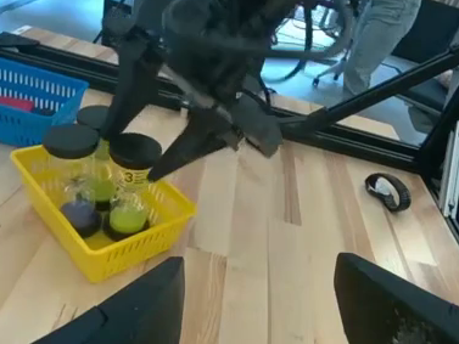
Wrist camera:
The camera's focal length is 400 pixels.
Which side of the frame, left or right, holds the yellow tray near (102, 257)?
left

In a per-half count of items, which half's total, right or left, does the yellow tray near (102, 257) add to?
left

